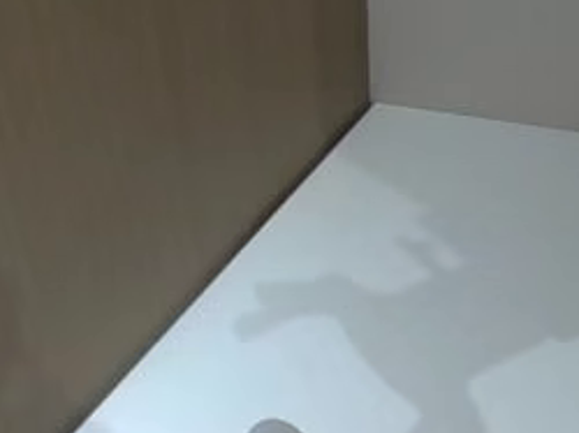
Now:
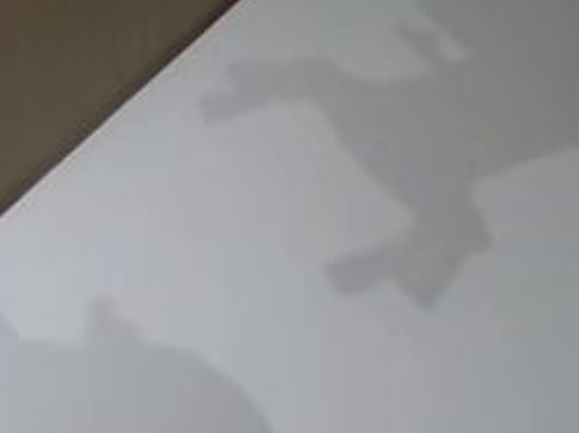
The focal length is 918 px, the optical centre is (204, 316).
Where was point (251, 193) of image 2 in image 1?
[280, 401]
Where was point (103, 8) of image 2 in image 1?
[147, 258]
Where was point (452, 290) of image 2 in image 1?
out of view
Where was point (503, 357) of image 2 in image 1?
out of view
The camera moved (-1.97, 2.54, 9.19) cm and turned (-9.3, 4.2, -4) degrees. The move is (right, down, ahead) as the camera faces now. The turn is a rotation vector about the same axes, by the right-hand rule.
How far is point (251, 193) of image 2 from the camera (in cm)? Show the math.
Match in image 1: (280, 401)
Lens distortion: small
Corrected for the turn = (280, 401) rotated by (9.3, -4.2, 4) degrees = (211, 254)
Shift in y = 254 - 193 = 61 px
Pixels from centre = 254 - 316 = -62 px
Depth = (focal length * move down - pixels from centre * move ahead) / shift = (918 * 2.54 - (-62) * 9.19) / 61 = (2331.72 - (-569.78)) / 61 = 2901.5 / 61 = 47.6 cm
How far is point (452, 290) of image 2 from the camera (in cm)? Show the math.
Match in image 1: out of view, so can't triangulate
Depth ~ 42.0 cm
